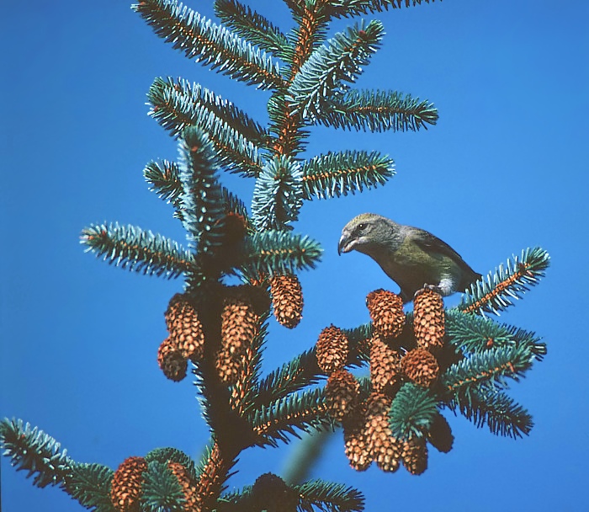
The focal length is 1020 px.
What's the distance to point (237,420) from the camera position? 65.7 cm from the camera.
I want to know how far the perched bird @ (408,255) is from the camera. Around 98.7 cm.
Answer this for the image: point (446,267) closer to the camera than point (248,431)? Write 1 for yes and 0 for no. 0
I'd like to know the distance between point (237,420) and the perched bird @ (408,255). Looks like 37.6 cm.
